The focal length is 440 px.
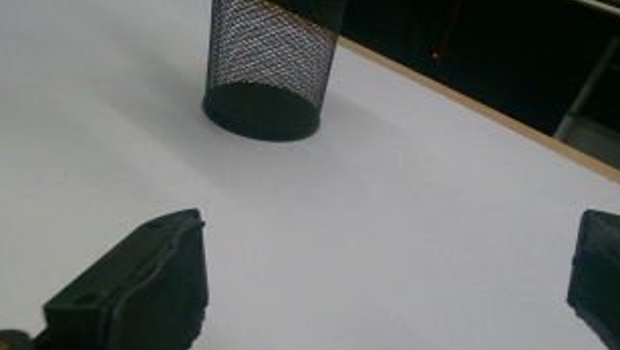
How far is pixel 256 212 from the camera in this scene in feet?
0.74

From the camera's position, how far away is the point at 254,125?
0.29 metres

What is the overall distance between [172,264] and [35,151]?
7.77 inches

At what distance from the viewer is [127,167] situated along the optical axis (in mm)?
238

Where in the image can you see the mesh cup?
(270, 55)

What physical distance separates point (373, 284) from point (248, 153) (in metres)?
0.12

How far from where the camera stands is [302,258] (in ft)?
0.67

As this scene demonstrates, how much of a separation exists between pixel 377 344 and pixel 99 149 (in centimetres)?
18.0

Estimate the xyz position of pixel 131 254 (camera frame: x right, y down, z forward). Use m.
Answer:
(-0.030, 0.013, 0.075)

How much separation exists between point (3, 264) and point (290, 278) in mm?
109

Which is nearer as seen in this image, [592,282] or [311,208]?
[592,282]

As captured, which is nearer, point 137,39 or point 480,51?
point 137,39

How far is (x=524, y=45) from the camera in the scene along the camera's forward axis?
1.67 m

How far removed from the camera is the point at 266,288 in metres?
0.18

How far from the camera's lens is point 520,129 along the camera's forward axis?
1.561 ft

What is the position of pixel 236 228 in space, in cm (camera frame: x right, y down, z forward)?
(-3.5, 2.6, 21.4)

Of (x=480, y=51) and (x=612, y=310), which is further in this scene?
(x=480, y=51)

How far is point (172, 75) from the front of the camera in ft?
1.15
